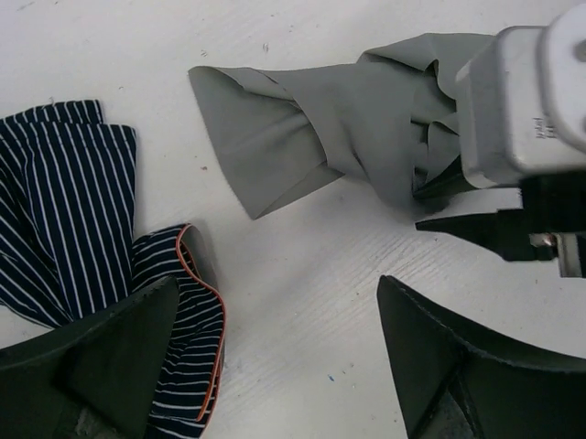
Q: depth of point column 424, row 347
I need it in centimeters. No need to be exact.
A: About 10 centimeters.
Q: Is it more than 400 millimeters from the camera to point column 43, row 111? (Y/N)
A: N.
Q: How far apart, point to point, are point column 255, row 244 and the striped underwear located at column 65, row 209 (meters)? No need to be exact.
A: About 0.12 meters.
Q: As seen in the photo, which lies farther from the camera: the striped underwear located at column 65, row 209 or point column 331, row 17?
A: Point column 331, row 17.
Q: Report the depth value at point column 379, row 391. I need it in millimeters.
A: About 275 millimeters.
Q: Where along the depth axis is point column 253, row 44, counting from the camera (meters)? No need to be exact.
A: About 0.26 meters.
